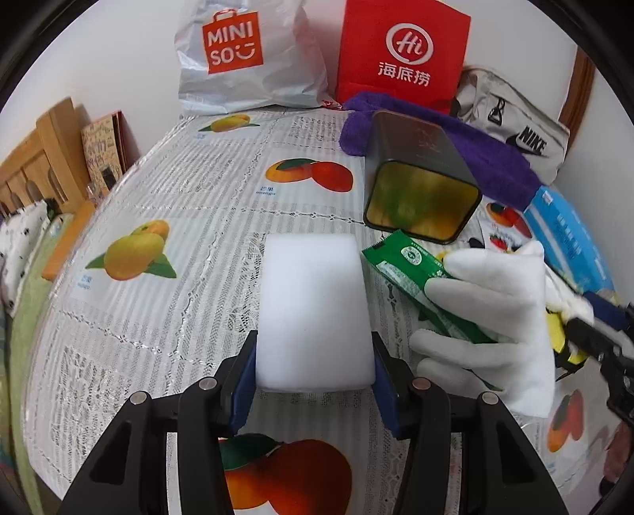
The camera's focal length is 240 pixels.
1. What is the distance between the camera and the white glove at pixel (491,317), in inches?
4.0 inches.
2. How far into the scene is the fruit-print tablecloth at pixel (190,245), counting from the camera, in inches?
6.2 inches.
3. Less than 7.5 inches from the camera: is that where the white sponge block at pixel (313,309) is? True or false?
True.
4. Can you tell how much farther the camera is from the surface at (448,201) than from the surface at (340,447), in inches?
2.0 inches.
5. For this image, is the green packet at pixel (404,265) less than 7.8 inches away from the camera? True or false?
True.
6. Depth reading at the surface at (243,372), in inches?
3.3 inches.
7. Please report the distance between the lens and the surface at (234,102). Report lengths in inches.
11.6 inches.
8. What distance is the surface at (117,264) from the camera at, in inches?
5.6 inches.
